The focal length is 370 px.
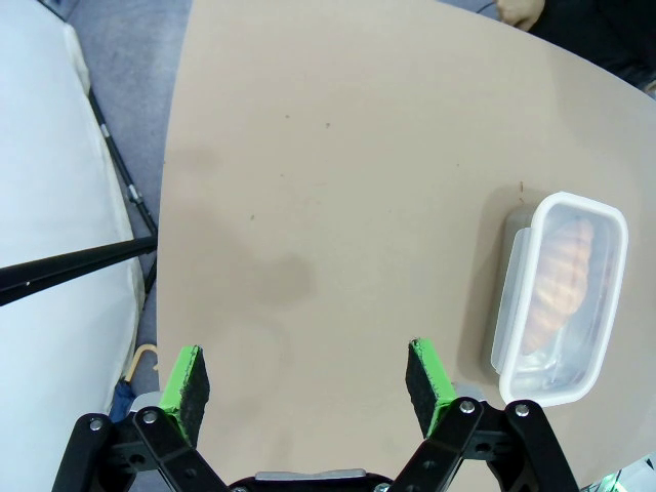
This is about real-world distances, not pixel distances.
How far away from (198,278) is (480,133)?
277 millimetres

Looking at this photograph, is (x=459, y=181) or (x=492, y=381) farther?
(x=492, y=381)

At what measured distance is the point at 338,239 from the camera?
0.30 metres

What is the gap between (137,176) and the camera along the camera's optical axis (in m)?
1.12

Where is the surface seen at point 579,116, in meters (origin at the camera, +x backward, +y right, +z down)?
(-0.320, 0.273, -0.146)

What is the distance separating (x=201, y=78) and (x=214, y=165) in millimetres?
77

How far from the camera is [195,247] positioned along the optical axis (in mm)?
290

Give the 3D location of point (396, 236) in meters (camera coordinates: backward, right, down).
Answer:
(-0.309, 0.057, -0.013)

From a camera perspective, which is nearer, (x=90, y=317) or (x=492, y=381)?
(x=492, y=381)

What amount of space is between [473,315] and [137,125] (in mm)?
1202

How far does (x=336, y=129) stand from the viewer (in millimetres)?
293

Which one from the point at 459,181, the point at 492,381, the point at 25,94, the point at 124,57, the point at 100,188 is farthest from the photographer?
the point at 124,57

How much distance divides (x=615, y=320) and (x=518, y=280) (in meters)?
0.23

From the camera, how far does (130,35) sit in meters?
1.06

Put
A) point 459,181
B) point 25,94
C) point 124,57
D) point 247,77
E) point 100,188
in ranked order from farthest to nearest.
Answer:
point 124,57 > point 100,188 > point 25,94 > point 459,181 > point 247,77

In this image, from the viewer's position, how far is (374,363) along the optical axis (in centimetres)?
32.0

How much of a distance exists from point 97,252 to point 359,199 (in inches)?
20.06

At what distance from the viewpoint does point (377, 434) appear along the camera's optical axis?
0.33 meters

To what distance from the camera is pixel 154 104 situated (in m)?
1.10

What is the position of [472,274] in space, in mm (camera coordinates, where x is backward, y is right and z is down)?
(-322, 131, 21)

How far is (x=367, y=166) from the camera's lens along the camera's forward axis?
30.0 cm

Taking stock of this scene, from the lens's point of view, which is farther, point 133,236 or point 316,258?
point 133,236

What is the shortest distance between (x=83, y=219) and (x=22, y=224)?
24.4 centimetres
